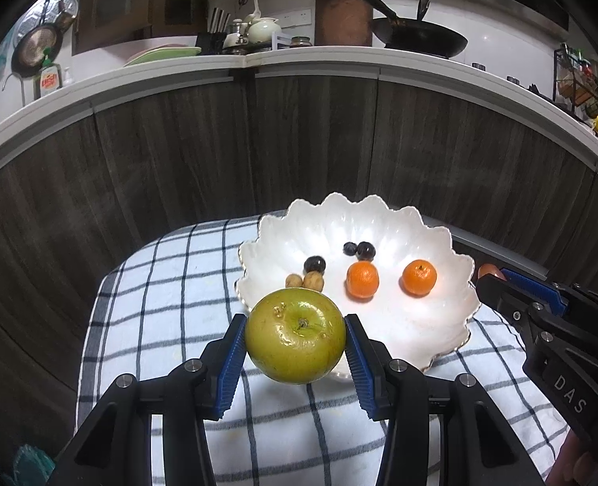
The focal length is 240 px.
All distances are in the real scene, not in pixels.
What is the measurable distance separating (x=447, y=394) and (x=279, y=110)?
0.687 metres

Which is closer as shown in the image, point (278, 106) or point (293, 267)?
point (293, 267)

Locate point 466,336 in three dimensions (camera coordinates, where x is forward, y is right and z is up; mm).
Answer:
(167, 152, -81)

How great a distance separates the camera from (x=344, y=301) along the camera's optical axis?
0.287 m

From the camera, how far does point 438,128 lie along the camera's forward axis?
1.382 ft

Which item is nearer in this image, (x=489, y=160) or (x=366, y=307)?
(x=366, y=307)

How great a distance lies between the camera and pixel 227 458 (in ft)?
0.470

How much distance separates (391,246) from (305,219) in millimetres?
136

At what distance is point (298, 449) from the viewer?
156 millimetres

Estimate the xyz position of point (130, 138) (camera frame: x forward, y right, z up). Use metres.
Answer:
(0.379, -0.345, 0.223)

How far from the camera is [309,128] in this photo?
0.587m

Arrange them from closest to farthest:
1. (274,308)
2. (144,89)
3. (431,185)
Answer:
(274,308)
(144,89)
(431,185)

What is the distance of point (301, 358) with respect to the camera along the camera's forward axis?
0.289ft

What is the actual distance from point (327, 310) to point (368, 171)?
0.538 metres

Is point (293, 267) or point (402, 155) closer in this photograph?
point (293, 267)

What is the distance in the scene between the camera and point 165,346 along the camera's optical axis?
0.761ft

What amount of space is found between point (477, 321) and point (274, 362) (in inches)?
11.56

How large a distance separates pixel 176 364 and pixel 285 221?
233 mm

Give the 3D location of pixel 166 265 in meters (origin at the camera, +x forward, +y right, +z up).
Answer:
(0.340, -0.208, -0.033)

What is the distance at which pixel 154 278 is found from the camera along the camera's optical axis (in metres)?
0.316

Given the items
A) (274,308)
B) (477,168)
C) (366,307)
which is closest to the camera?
(274,308)

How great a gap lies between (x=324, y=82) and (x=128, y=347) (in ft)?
2.104

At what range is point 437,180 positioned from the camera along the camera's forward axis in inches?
19.21
